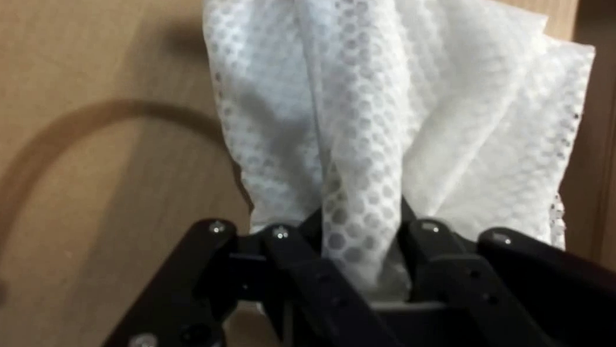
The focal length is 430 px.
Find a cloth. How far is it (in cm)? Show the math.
Position in the image: (399, 87)
Opposite edges: (235, 160), (589, 72)
Span in pixels = √((589 - 235)² + (160 - 72)²) = 365 px
True span ≈ 13.7 cm
Distance = focal length · true span / span in pixels = 430 · 13.7 / 365 = 16.1 cm
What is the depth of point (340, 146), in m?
0.136
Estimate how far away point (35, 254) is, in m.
0.176
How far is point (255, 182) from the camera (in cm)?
15.6
